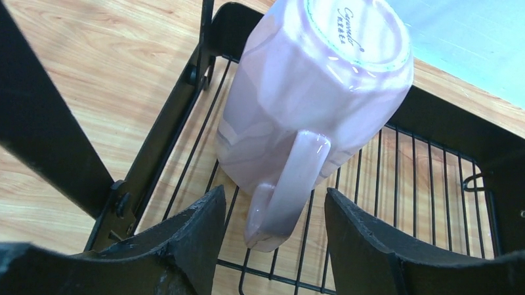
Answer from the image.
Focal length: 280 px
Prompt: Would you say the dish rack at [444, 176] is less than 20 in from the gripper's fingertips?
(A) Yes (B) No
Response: (A)

